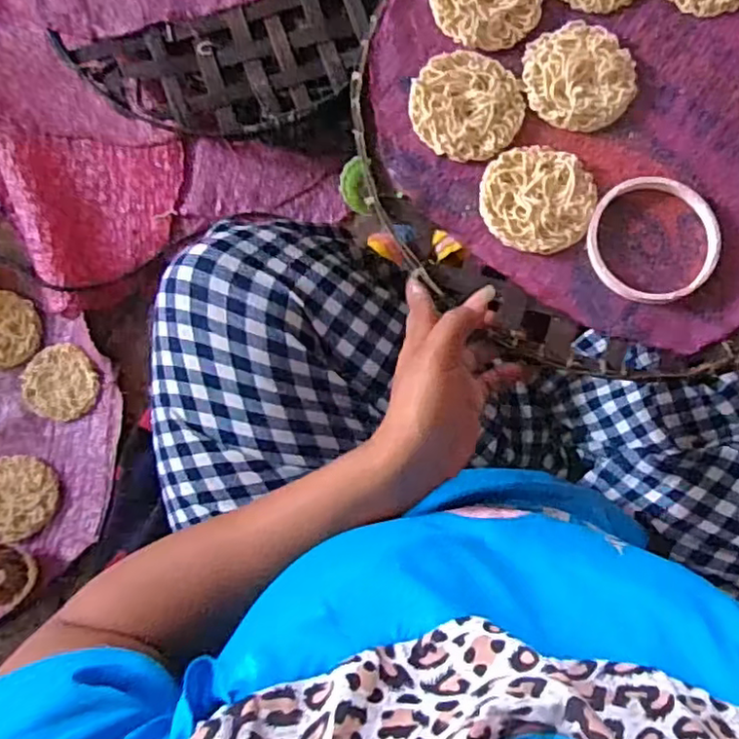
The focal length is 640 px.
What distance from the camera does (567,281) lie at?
41.8 cm

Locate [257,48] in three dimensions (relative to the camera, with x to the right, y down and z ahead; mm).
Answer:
(-102, -314, 655)

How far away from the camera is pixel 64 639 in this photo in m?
0.377

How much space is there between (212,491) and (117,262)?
32.5 cm

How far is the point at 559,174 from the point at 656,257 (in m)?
0.088

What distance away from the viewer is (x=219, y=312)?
1.511 feet

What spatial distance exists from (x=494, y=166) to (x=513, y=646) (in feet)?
1.013

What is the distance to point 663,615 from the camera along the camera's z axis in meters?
0.271

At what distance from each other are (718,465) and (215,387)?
36.2 centimetres

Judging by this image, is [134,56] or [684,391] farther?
[134,56]

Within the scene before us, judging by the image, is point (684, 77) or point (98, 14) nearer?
point (684, 77)

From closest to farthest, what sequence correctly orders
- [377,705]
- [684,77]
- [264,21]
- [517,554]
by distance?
1. [377,705]
2. [517,554]
3. [684,77]
4. [264,21]

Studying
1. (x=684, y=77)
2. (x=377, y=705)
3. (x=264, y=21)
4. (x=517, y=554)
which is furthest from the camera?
(x=264, y=21)

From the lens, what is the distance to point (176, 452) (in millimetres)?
488

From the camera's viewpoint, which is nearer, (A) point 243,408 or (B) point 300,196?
(A) point 243,408

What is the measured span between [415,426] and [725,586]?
260 mm

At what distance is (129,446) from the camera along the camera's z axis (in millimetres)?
678

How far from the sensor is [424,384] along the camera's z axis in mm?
343

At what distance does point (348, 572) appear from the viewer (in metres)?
0.306

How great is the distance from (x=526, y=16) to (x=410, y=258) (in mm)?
194

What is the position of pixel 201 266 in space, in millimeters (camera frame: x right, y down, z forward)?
(-111, -71, 470)

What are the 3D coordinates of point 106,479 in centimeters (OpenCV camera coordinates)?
(-24.6, 10.7, 67.7)

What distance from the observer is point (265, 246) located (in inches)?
18.91
